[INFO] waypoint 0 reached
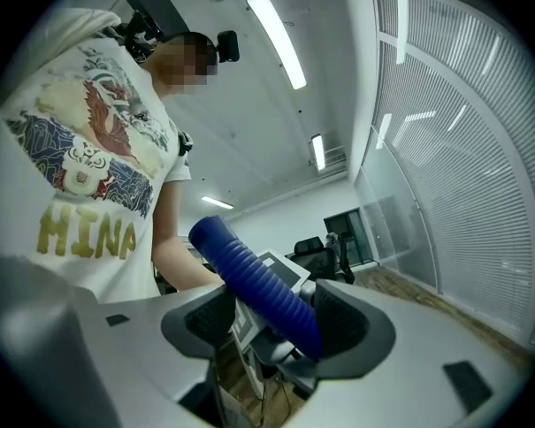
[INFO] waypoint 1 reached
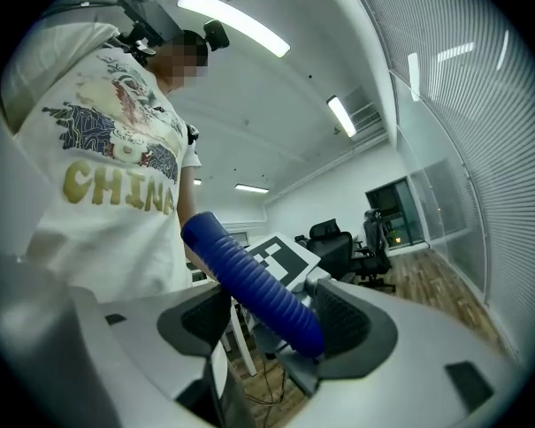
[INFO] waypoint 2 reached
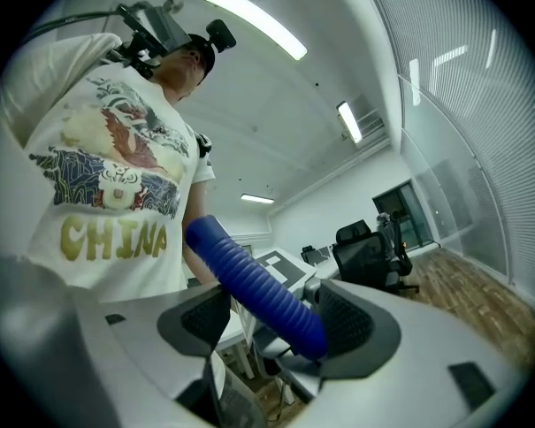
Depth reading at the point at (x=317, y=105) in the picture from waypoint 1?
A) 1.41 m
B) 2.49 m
B
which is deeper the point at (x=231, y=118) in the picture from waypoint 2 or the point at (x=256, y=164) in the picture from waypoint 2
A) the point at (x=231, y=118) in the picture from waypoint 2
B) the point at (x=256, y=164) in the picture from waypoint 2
B
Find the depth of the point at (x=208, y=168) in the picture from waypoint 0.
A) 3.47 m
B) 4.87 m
A
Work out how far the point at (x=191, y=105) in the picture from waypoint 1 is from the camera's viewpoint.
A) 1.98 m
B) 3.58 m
A
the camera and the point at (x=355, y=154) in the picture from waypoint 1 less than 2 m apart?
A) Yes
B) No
B
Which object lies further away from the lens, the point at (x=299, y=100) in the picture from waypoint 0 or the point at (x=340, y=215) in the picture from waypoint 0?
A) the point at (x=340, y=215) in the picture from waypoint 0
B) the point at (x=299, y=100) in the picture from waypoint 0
A
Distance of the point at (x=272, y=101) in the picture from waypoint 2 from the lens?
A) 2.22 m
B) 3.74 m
A
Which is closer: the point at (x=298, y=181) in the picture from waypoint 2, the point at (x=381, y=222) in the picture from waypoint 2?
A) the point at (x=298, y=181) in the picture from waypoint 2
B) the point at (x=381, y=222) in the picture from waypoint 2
B
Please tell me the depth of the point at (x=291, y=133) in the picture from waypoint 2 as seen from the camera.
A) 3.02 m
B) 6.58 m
A
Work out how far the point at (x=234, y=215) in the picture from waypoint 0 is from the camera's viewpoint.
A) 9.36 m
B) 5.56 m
B
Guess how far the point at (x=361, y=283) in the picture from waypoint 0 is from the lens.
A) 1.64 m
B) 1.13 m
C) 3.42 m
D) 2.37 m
D
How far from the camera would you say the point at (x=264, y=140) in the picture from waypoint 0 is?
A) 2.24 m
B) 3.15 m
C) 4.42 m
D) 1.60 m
B
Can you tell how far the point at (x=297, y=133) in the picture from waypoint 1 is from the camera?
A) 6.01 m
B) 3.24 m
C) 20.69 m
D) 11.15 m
B
